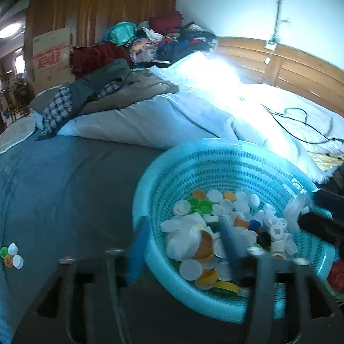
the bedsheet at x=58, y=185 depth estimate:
14.4 inches
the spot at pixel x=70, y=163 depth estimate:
17.3 inches
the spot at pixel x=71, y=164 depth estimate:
17.0 inches
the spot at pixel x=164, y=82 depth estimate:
32.4 inches
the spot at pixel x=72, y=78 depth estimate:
43.1 inches
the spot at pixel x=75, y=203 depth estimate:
12.8 inches
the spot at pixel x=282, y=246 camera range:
8.3 inches
